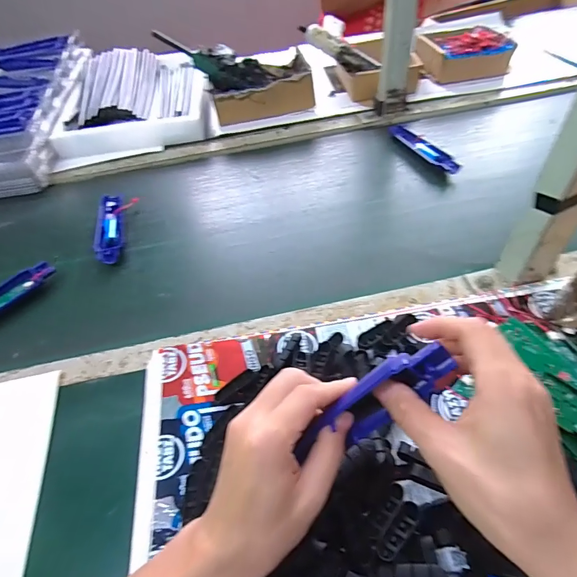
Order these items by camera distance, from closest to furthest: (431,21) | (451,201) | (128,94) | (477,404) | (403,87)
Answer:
(477,404) < (451,201) < (403,87) < (128,94) < (431,21)

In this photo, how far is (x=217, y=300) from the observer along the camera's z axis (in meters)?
0.558

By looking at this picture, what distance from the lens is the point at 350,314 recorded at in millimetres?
472

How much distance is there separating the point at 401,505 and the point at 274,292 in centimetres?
31.8

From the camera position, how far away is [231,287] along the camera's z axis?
0.561 m

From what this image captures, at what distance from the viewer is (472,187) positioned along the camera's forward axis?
64.2 centimetres

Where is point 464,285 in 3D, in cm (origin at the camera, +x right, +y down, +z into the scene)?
(21.9, -0.4, 48.9)

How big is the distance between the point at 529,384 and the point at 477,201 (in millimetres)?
464

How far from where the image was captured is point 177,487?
0.357 metres

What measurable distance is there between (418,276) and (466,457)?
357 millimetres

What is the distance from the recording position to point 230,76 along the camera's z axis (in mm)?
790

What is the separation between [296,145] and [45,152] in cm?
47.0

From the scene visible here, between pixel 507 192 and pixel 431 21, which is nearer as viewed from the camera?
pixel 507 192

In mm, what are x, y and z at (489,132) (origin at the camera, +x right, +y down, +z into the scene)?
(362, -281, 707)

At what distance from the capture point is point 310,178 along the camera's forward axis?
677 mm

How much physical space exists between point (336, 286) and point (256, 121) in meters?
0.451

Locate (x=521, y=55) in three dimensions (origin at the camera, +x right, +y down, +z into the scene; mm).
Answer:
(531, -530, 892)

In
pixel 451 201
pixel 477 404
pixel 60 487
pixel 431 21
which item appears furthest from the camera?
pixel 431 21

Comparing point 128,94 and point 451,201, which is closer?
point 451,201

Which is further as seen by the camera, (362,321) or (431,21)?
(431,21)

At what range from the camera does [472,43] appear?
32.07 inches

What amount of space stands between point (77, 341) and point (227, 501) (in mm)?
363

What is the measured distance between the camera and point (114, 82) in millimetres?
877
